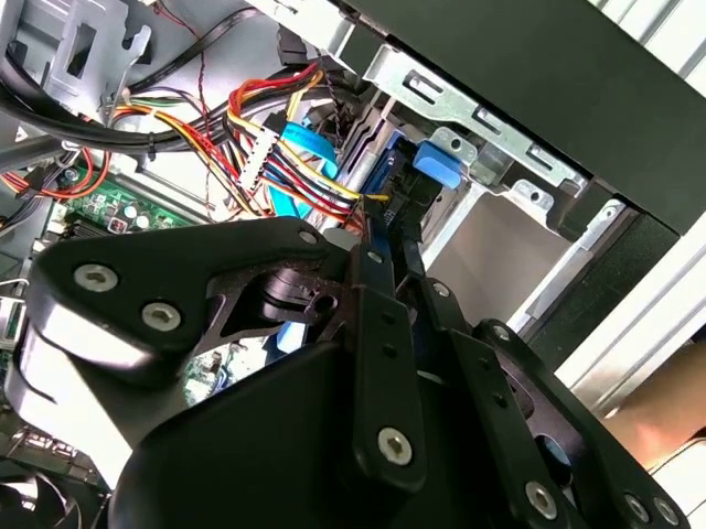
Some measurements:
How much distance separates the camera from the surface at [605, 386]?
41.5 centimeters

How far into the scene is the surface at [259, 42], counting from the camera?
27.6 centimeters

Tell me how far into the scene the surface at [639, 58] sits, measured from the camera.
12.9 centimeters

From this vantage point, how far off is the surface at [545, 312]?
16.8 centimeters

